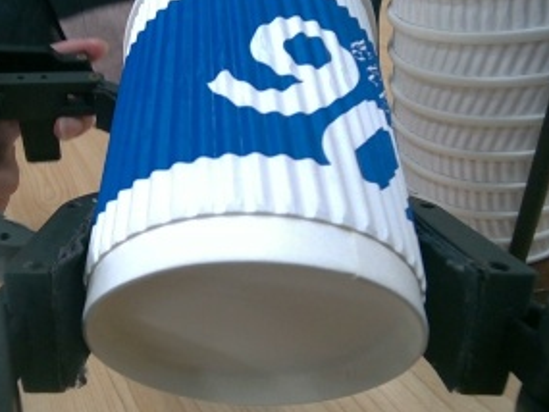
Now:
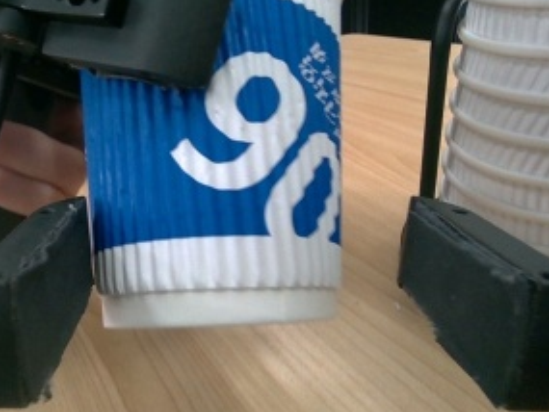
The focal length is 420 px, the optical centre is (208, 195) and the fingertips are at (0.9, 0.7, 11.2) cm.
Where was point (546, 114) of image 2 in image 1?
[457, 93]
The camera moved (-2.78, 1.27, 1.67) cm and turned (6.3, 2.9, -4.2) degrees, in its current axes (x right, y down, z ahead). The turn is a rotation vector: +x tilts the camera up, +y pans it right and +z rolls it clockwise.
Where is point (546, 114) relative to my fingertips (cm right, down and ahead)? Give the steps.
Match in image 1: (457, 93)
Lens distortion: small
Corrected for the turn = (457, 93) rotated by (-6.3, -2.9, 4.2) degrees = (430, 160)
Disparity in x = 430 - 546 = -116 px
Pixels from centre = 430 - 208 = 222 px
Depth = (focal length * move right - pixels from centre * move ahead) / disparity = (420 * (-2.78) - 222 * 1.67) / (-116) = (-1167.6 - 370.74) / (-116) = -1538.34 / (-116) = 13.3 cm
Right of the camera = (x - centre x) * depth / focal length = (546 - 208) * 13.3 / 420 = 10.7 cm
Down from the camera = (y - centre y) * depth / focal length = (114 - 195) * 13.3 / 420 = -2.6 cm
Offset = (right, down, depth) - fingertips = (10.7, -2.6, 13.3) - (0.9, 0.7, 11.2) = (9.8, -3.3, 2.1) cm
Between the fingers? no
